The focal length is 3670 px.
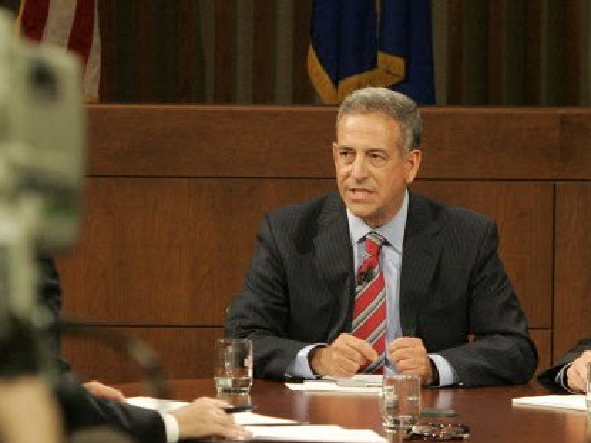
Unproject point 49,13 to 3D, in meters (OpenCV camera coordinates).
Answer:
(-0.92, -0.78, 13.78)

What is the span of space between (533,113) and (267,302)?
7.27ft

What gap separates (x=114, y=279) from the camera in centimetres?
1185

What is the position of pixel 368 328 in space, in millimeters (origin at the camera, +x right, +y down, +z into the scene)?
(197, 290, 9951)

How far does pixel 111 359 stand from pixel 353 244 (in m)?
2.25

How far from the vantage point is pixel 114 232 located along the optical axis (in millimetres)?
11847

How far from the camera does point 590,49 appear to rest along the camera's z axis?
1593 cm

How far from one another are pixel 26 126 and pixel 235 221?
847 centimetres

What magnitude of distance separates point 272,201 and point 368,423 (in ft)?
12.7

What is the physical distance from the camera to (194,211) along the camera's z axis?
39.0ft

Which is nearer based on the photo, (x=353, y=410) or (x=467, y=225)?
(x=353, y=410)

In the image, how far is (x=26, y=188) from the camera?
339cm

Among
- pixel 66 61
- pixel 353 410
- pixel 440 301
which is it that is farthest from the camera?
pixel 440 301

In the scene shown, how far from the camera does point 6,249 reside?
3209mm

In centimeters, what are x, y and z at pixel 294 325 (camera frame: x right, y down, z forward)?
(0, 28, 999)

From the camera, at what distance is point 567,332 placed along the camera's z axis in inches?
472

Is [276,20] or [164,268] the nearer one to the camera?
[164,268]

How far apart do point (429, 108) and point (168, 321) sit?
3.62 ft

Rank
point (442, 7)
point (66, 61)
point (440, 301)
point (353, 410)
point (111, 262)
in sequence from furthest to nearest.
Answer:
point (442, 7) > point (111, 262) > point (440, 301) > point (353, 410) > point (66, 61)

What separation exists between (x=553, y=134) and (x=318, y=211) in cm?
183

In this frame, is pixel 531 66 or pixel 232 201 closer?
pixel 232 201

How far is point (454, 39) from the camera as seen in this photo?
52.6 feet

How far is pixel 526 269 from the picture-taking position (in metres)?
11.9
